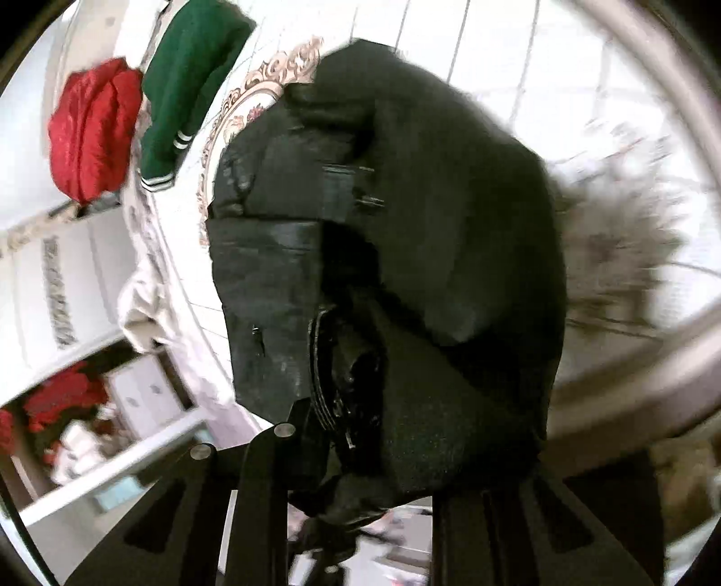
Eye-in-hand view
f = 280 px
Please tell me whether pixel (544,147) or pixel (137,279) is farther from the camera.
a. pixel (137,279) b. pixel (544,147)
Answer:
a
Work out how far the crumpled beige cloth at (144,310) is from the camera's viewpoint.
a. 374 mm b. 1471 mm c. 741 mm d. 2918 mm
Answer:
c
does pixel (550,137) sit further than 250 mm away from the lens
a. No b. Yes
Answer:
a
I want to know how far pixel (566,382) is from the camera.
a. 178 mm b. 87 mm
Answer:
a
what is distance of pixel (499,202) to the camera
a. 53 mm b. 95 mm
Answer:
b
If you stretched a string from pixel (550,137) straight to pixel (566,382), how long would it be?
a. 1294 mm b. 190 mm c. 683 mm d. 361 mm
Answer:
b
Camera distance of pixel (143,430)?
a. 2280 mm b. 1349 mm
Answer:
b
